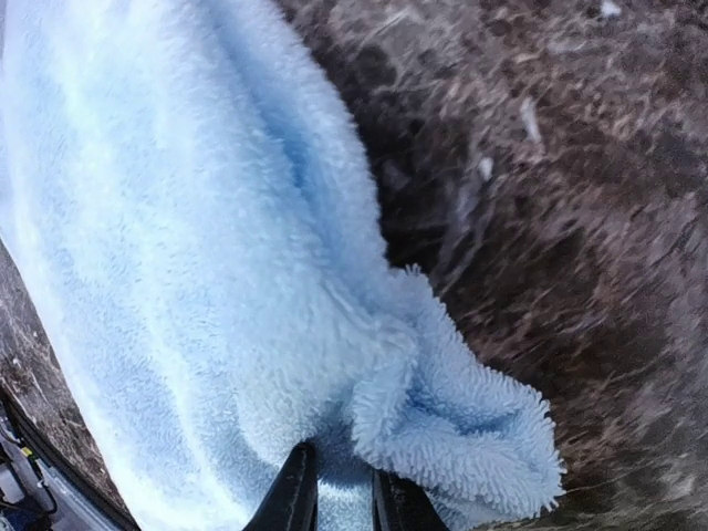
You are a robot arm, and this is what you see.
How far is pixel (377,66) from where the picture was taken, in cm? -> Roughly 7.3cm
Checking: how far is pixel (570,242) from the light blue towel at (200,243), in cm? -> Roughly 8.6cm
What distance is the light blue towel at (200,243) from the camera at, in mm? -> Roughly 93mm
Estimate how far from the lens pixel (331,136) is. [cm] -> Roughly 7.6cm
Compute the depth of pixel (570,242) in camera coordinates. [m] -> Roughly 0.067m
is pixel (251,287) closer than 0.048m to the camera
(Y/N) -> N
